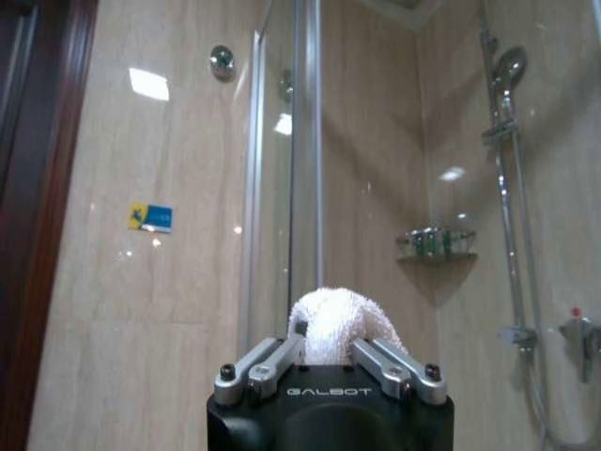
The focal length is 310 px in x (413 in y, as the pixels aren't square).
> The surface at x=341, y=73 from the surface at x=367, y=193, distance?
43.1cm
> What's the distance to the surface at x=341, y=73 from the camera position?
139.7cm
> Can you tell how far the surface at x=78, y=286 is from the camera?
86.9cm
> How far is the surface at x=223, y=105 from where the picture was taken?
111.8cm
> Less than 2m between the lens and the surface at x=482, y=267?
Yes
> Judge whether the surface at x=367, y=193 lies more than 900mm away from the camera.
Yes
